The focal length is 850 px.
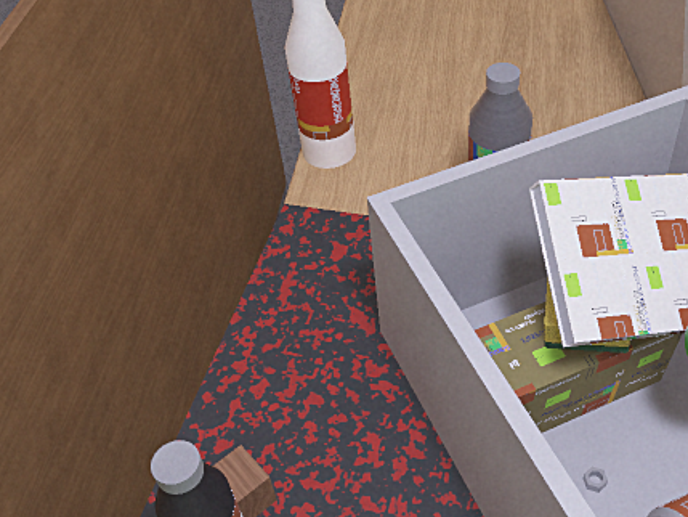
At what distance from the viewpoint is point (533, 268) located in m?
0.785

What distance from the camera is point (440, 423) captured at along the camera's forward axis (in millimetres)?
684

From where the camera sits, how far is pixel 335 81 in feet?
2.825

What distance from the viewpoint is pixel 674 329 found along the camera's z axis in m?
0.598

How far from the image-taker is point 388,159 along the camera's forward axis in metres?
0.940

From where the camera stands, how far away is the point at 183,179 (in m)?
1.460

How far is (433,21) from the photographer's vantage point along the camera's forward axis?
1.113 meters

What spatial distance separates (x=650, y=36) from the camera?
0.883m
